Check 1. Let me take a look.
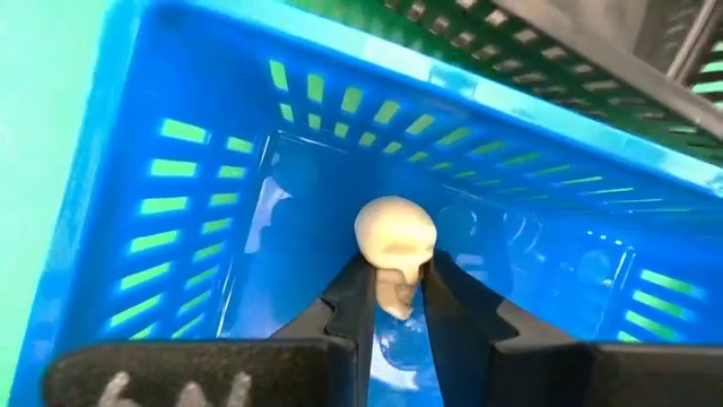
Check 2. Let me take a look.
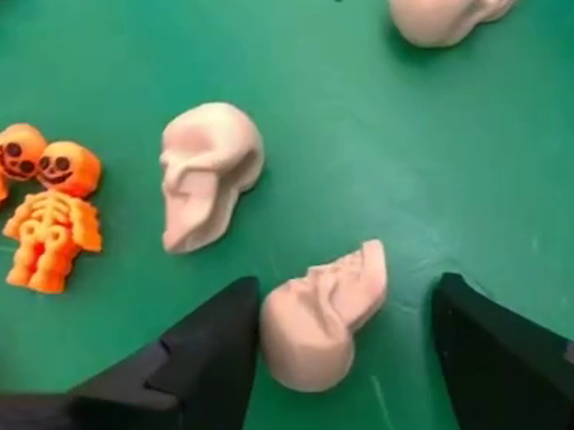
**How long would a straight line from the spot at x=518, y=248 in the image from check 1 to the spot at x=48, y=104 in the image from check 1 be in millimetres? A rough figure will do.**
148 mm.

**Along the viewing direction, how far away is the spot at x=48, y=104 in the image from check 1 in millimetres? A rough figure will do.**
100 mm.

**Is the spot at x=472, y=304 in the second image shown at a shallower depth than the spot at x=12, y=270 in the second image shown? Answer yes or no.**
Yes.

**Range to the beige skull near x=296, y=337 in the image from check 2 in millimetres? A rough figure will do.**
93 mm.

